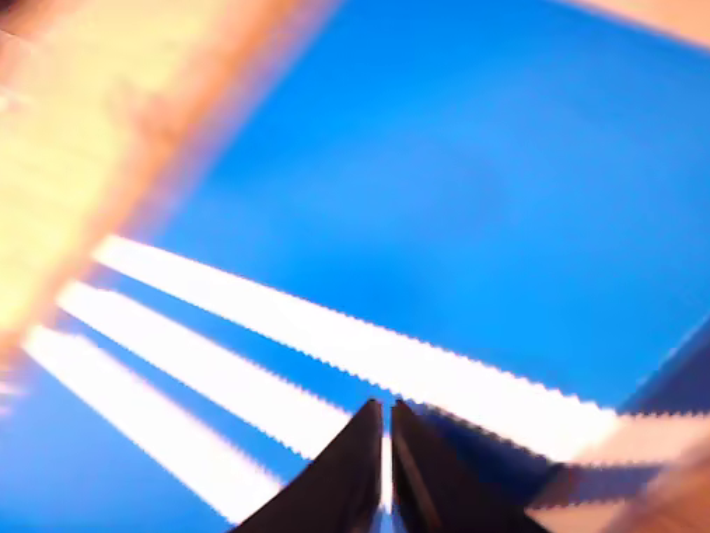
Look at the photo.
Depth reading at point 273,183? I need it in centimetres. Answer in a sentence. Its depth is about 23.5cm.
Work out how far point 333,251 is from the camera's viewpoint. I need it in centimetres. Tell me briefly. Around 20.7cm.
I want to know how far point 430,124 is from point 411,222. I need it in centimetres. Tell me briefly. Roughly 3.4cm.
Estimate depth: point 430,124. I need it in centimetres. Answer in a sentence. That's 20.5cm.
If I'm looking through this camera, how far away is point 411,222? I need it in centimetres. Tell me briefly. Somewhere near 19.5cm.
